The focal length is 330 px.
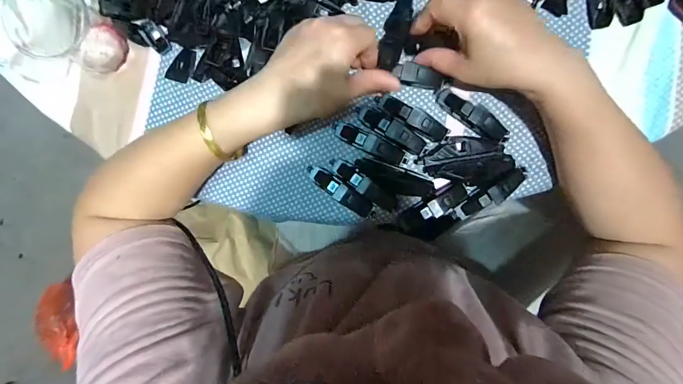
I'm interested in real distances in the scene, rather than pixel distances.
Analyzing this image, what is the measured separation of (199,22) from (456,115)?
277mm

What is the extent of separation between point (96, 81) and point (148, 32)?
0.076 meters

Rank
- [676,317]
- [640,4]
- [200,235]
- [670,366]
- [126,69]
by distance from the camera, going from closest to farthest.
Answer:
[670,366], [676,317], [640,4], [126,69], [200,235]

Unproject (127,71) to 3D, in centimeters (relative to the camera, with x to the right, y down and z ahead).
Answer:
(-22.9, -12.9, 35.4)

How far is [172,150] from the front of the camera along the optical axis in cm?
28.9

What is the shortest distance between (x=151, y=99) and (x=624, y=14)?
1.552 feet

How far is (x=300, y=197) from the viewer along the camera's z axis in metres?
0.350

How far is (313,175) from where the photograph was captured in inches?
13.63

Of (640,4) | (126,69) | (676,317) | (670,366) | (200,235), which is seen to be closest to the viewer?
(670,366)

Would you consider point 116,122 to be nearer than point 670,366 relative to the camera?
No

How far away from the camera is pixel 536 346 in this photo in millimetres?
256

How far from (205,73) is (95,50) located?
11.8 centimetres

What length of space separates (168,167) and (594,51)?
1.346 feet

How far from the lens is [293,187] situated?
1.147 feet

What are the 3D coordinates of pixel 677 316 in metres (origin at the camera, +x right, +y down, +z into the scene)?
(0.258, 0.096, 0.254)

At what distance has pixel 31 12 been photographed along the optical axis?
12.54 inches

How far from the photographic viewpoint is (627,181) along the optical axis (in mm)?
270

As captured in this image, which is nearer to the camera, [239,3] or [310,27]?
[310,27]

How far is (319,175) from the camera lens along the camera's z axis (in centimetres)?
34.4

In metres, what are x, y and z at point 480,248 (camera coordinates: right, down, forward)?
(0.213, 0.087, 0.505)

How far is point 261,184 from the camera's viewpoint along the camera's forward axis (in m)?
0.352

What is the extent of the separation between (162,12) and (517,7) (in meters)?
0.338

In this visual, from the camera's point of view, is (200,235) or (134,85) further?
(200,235)
